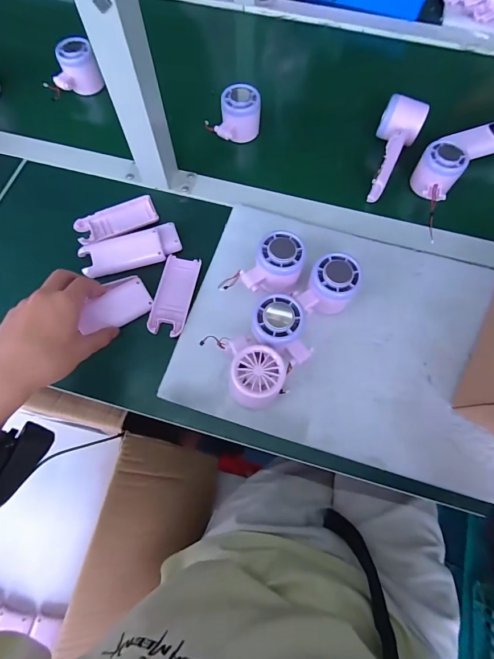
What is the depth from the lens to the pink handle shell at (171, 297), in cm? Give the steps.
Edges: (176, 256), (154, 334)
Actual span across the view ~ 9.9 cm
Span in the image = sqrt((176 - 154)**2 + (334 - 256)**2) = 81 px
Focal length ~ 340 px
Depth = focal length * actual span / span in the image = 340 * 9.9 / 81 = 41.6 cm
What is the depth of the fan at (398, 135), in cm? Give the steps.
Edges: (415, 99), (367, 201)
Actual span across the view ~ 15.9 cm
Span in the image = sqrt((415 - 367)**2 + (201 - 99)**2) = 113 px
Depth = focal length * actual span / span in the image = 340 * 15.9 / 113 = 47.8 cm
